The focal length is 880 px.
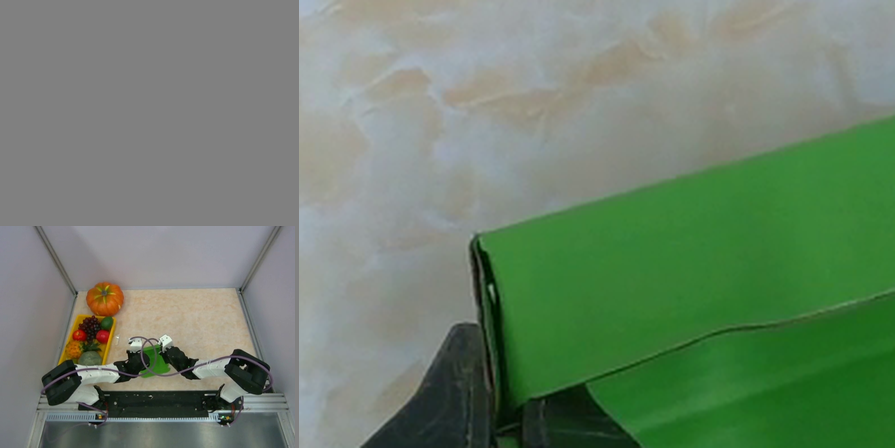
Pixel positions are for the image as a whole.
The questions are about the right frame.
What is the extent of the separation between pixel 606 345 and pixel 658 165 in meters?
0.10

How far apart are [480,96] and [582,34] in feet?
0.09

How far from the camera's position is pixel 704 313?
0.11 metres

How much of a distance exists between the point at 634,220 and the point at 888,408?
10.3 cm

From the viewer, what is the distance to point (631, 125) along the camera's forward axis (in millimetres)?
206

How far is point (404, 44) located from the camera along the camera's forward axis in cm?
20.3

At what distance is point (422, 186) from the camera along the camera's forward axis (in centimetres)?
19.7

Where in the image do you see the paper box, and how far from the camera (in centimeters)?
(857, 233), 11.7 centimeters

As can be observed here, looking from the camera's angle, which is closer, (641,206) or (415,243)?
(641,206)

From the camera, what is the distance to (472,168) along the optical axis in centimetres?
19.9

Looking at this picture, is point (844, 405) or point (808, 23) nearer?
point (844, 405)

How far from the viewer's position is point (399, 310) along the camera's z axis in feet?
0.63

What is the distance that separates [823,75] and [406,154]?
0.10m

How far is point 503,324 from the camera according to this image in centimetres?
11.0

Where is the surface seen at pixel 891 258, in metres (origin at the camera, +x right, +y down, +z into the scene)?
(0.037, 0.004, 0.116)

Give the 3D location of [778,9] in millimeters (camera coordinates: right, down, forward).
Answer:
(43, -51, 216)

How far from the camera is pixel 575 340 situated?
11.0 centimetres

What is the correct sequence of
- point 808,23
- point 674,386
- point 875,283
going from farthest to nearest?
1. point 808,23
2. point 674,386
3. point 875,283
